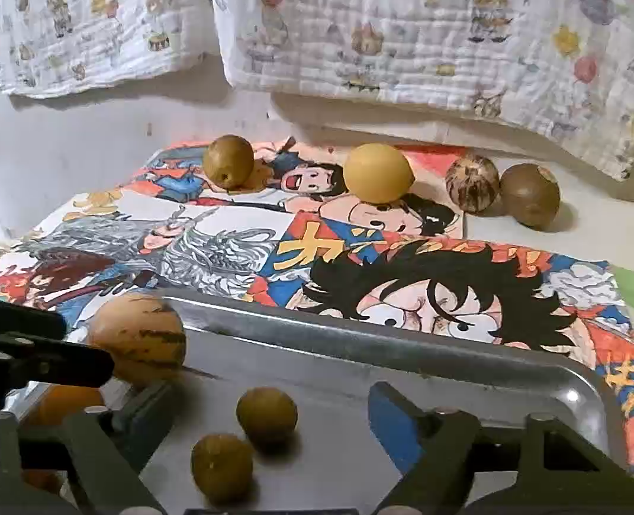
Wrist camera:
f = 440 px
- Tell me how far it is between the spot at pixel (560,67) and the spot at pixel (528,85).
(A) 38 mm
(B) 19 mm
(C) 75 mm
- A
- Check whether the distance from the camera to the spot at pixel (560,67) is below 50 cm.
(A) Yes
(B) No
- A
